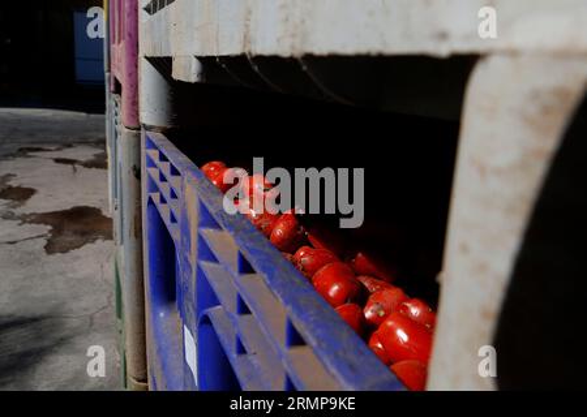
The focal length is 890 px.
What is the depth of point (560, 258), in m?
0.509
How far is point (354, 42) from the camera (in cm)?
60.9
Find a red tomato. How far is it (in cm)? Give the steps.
Pixel: (405, 339)
Edge pixels: (381, 325), (429, 355)
Apparent size = sqrt((429 - 381)^2 + (355 - 325)^2) = 57 px
Physical size ≈ 5.8 cm
Distance = focal length * physical size / apparent size = 890 * 5.8 / 57 = 90.6 cm
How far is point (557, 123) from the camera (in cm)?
50.2
